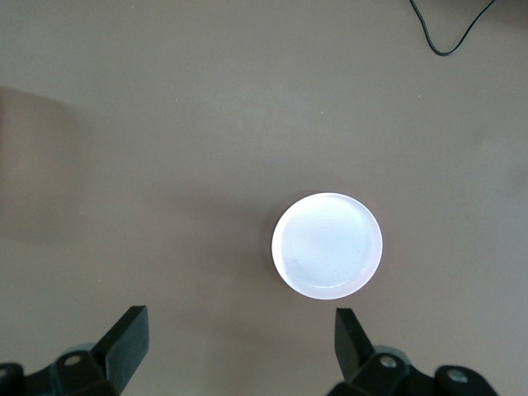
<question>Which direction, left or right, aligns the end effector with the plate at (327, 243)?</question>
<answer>right</answer>
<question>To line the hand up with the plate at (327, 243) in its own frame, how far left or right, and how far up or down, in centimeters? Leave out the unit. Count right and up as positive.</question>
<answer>12.0, -6.2</answer>
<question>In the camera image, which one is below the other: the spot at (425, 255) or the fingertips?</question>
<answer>the fingertips</answer>
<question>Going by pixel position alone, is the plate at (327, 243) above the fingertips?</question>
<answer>yes</answer>
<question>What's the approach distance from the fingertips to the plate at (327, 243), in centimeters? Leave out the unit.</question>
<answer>38.2</answer>
